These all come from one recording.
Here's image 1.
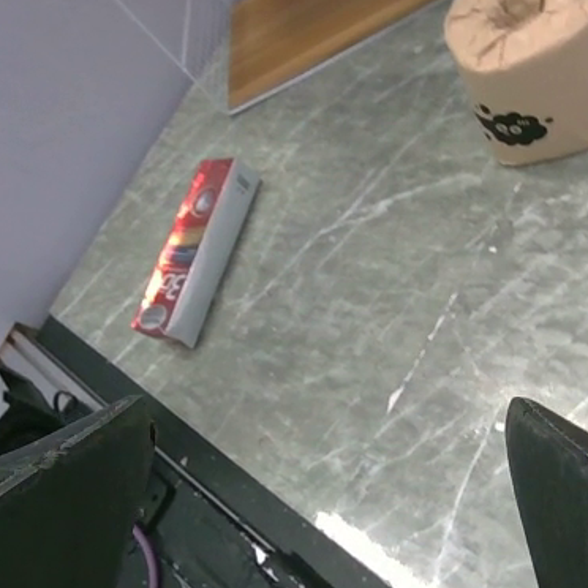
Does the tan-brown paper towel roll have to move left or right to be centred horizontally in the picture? left
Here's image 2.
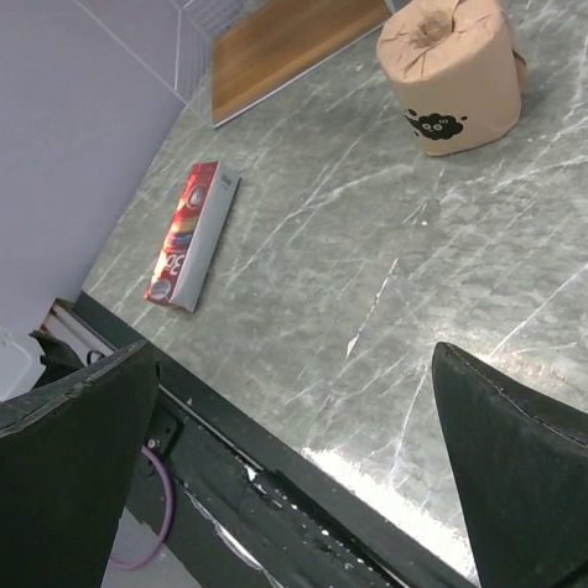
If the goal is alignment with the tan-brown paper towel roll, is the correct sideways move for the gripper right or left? right
